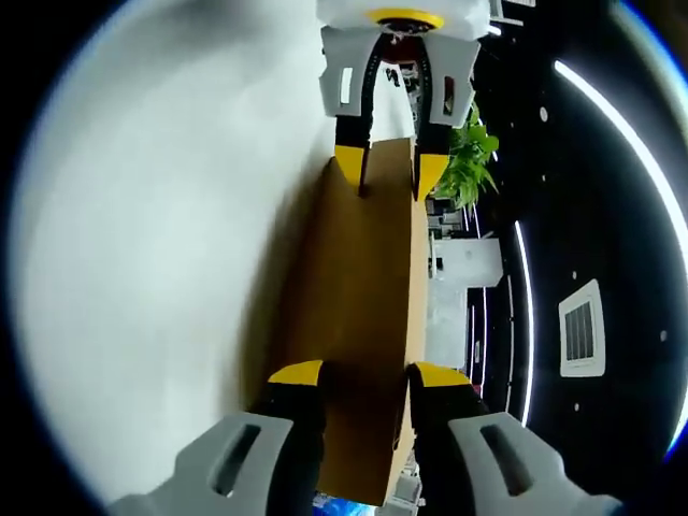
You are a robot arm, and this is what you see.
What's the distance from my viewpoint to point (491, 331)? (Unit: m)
approx. 4.508 m
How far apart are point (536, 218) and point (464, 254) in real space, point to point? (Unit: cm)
approx. 238.0 cm
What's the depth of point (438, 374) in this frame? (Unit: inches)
approx. 3.5 in
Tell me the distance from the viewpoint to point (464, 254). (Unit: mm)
approx. 5150 mm
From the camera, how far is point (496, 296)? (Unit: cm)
approx. 467.7 cm
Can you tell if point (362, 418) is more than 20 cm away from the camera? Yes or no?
no
